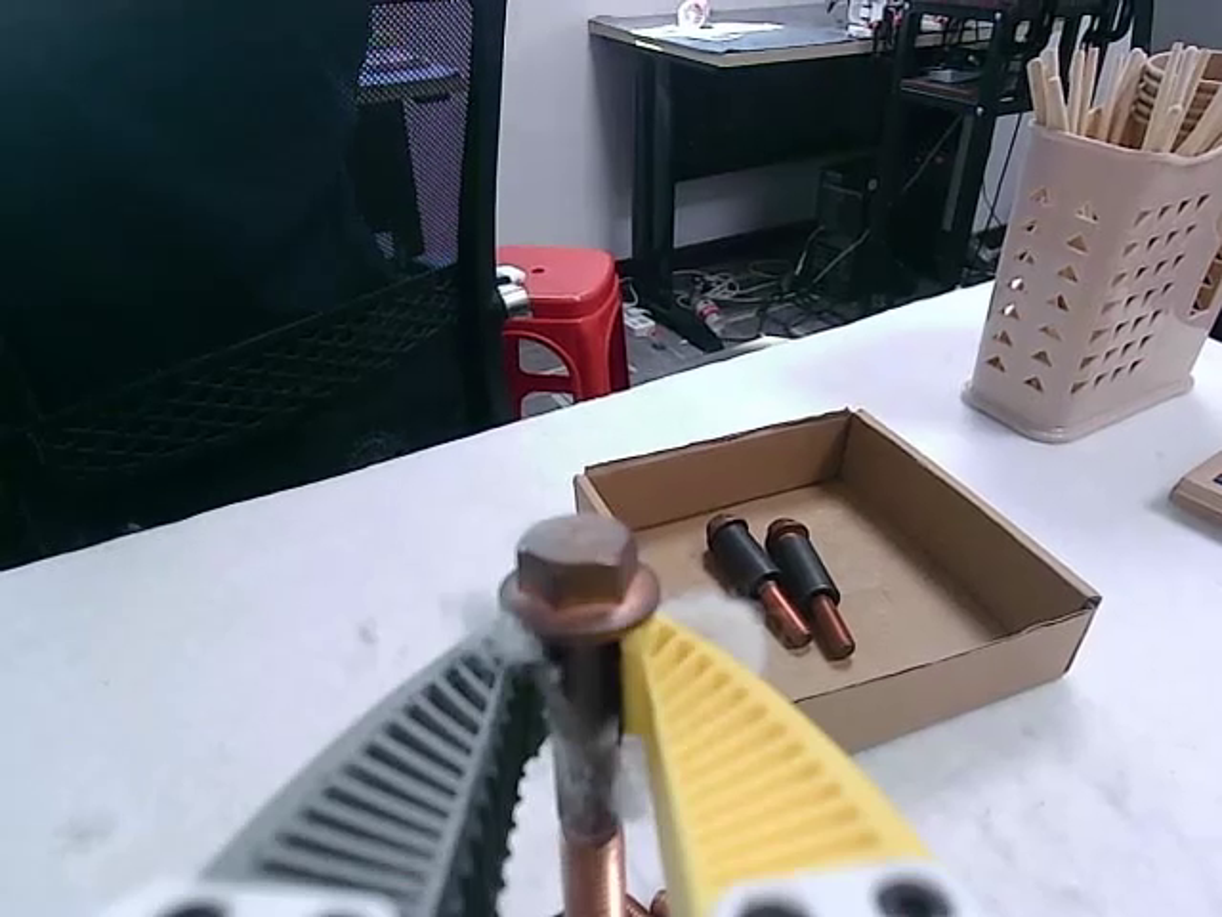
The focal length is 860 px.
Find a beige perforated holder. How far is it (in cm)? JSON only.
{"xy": [1117, 268], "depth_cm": 42.0}
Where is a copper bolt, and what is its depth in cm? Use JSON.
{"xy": [577, 566], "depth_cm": 11.7}
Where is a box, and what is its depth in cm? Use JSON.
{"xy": [955, 669], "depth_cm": 30.3}
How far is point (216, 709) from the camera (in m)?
0.341
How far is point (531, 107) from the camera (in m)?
2.295
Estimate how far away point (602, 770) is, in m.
0.123
